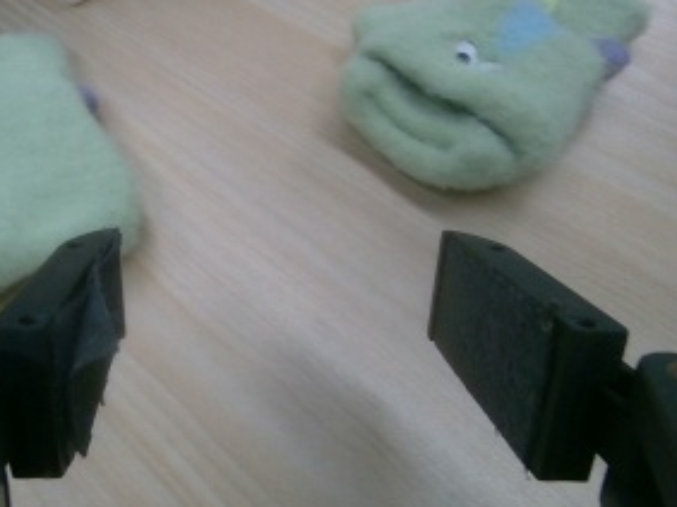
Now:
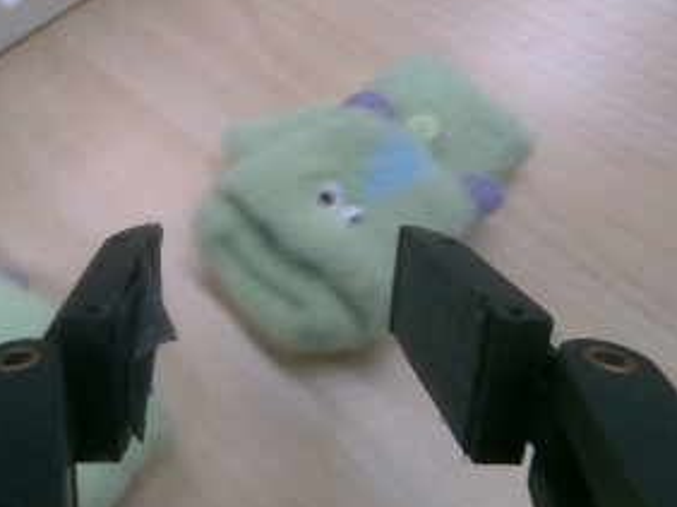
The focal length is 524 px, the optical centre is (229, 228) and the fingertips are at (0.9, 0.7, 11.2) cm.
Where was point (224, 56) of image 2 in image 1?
out of view
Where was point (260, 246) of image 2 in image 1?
[405, 99]
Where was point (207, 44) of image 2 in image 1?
out of view
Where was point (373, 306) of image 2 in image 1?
[529, 131]
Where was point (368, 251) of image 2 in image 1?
[519, 86]
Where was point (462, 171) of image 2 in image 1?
[586, 36]
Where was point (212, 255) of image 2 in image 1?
[358, 112]
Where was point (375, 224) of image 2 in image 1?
[518, 69]
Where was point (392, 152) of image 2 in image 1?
[521, 14]
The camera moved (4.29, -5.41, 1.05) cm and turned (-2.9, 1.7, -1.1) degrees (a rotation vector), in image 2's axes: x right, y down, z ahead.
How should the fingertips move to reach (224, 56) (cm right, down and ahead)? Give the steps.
In image 1: out of view, so can't triangulate
Depth by eye ≈ 21.7 cm
Right of the camera = (x − centre x) × depth / focal length = (224 − 229) × 21.7 / 524 = -0.2 cm
Down from the camera = (y − centre y) × depth / focal length = (56 − 228) × 21.7 / 524 = -7.1 cm
From the fingertips = (right, down, depth) − fingertips = (-0.2, -7.1, 21.7) − (0.9, 0.7, 11.2) = (-1.1, -7.8, 10.5) cm
Between the fingers? no
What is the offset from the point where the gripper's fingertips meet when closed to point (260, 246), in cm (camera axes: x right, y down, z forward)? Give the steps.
In image 1: (405, 99)
Lens distortion: small
Without the rotation = (405, 99) rotated by (2.9, -1.7, 1.1) degrees = (393, 75)
Parallax in y = 75 − 246 = -171 px
Pixels from centre = 75 − 228 = -153 px
Depth = (focal length × move down − pixels from centre × move ahead) / parallax = (524 × (-5.41) − (-153) × 1.05) / (-171) = (-2834.84 − (-160.65)) / (-171) = -2674.19 / (-171) = 15.6 cm
Right of the camera = (x − centre x) × depth / focal length = (260 − 229) × 15.6 / 524 = 0.9 cm
Down from the camera = (y − centre y) × depth / focal length = (246 − 228) × 15.6 / 524 = 0.5 cm
From the fingertips = (right, down, depth) − fingertips = (0.9, 0.5, 15.6) − (0.9, 0.7, 11.2) = (0.0, -0.2, 4.4) cm
Between the fingers? no
